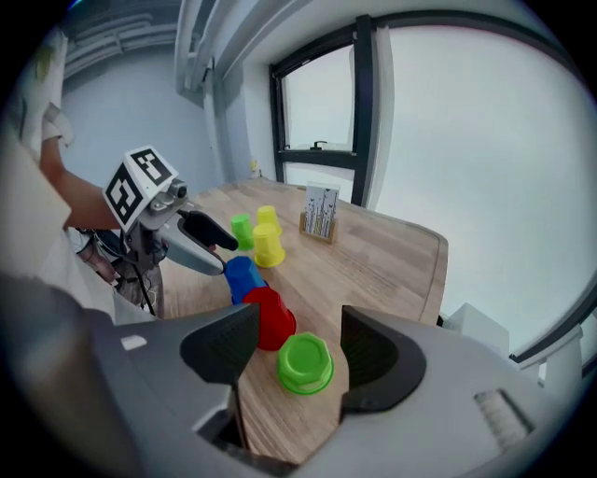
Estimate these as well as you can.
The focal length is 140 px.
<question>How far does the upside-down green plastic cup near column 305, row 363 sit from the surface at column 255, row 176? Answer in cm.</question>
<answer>134.4 centimetres.</answer>
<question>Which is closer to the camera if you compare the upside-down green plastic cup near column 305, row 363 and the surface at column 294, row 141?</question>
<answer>The upside-down green plastic cup near column 305, row 363.</answer>
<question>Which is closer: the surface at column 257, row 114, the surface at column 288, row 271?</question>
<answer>The surface at column 288, row 271.</answer>
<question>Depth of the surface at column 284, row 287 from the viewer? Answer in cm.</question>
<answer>26.1 centimetres.</answer>
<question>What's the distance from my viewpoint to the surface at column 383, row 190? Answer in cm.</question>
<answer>76.9 centimetres.</answer>
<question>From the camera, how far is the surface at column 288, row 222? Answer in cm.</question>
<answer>46.7 centimetres.</answer>
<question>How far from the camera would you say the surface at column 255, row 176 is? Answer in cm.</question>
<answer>119.3 centimetres.</answer>
